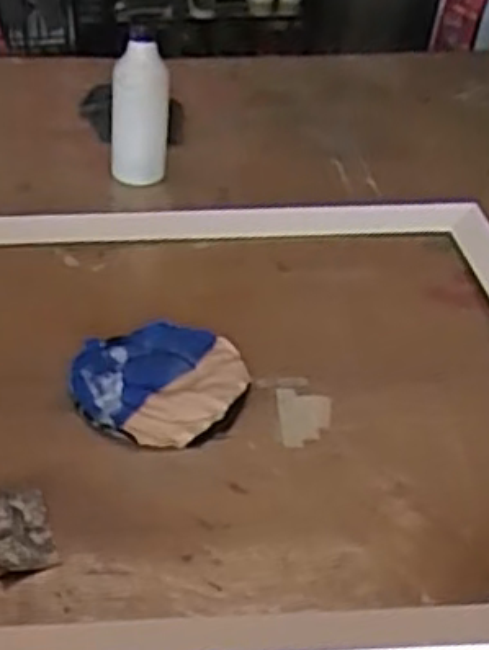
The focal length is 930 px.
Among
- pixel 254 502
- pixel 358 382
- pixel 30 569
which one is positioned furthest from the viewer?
pixel 358 382

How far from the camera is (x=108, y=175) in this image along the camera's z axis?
4.045ft

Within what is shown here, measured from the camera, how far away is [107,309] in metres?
1.004

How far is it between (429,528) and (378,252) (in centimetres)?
40.9

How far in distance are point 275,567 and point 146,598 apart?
0.372 ft

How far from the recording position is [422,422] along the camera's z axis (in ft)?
2.973

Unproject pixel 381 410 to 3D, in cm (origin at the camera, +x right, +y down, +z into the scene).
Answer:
(13.2, 8.4, 91.8)

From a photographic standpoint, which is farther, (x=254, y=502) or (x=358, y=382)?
(x=358, y=382)

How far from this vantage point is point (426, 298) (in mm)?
1067

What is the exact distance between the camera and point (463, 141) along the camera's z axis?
4.451 feet

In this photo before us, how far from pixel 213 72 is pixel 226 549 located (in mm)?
850

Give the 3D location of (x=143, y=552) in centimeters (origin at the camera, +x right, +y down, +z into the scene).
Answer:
(-8.5, 19.1, 76.7)

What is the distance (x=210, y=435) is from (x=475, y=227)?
476mm

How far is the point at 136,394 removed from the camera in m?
0.903

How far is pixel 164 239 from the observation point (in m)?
1.121

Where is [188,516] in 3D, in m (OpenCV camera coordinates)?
(-0.049, 0.167, 0.802)

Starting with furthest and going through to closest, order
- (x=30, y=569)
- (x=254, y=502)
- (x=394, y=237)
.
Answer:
(x=394, y=237) > (x=254, y=502) > (x=30, y=569)

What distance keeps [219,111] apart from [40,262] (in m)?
0.426

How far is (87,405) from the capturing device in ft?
2.914

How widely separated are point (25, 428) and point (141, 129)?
48.5cm

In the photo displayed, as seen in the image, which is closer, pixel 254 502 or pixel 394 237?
pixel 254 502

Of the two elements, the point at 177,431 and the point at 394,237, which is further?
the point at 394,237

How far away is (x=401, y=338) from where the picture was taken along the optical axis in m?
0.993
